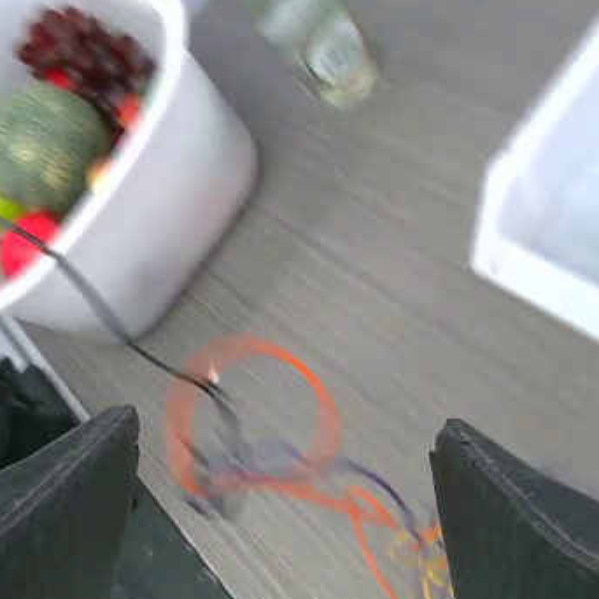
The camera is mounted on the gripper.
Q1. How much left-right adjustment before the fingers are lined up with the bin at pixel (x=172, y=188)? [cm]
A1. Probably 8.7 cm to the left.

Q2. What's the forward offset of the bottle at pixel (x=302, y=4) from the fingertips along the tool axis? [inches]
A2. Around 15.8 in forward.

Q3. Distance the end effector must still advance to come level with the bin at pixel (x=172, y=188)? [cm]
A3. Something like 32.2 cm.

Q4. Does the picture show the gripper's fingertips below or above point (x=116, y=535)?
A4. The gripper's fingertips appear above point (x=116, y=535) in the picture.

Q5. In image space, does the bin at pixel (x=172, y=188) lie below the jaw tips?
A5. No.

